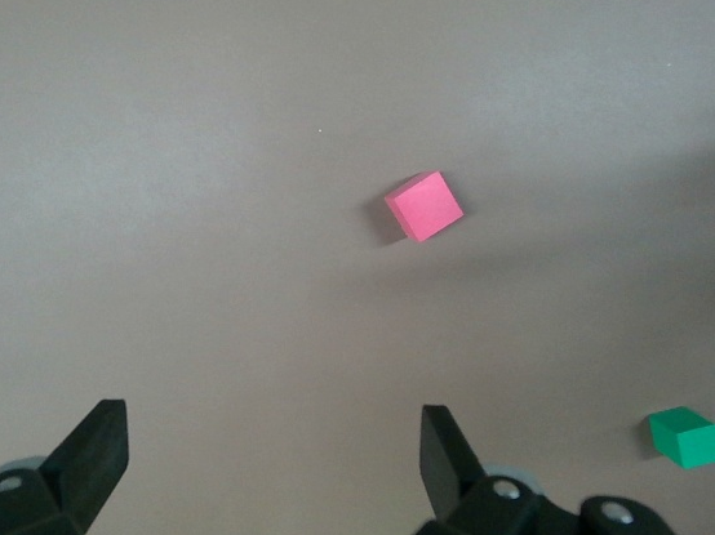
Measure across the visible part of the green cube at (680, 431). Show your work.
Actual size ~ 7.6 cm
Edges: (680, 408), (680, 467)
Apparent size = 467 - 408 = 59 px
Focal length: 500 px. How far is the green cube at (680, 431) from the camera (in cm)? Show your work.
Depth = focal length * actual size / apparent size = 500 * 7.6 / 59 = 64.4 cm
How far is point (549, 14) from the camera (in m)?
0.596
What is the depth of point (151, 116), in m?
0.603
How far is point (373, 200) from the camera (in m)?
0.621
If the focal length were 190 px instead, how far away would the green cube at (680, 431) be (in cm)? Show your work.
Depth = focal length * actual size / apparent size = 190 * 7.6 / 59 = 24.5 cm
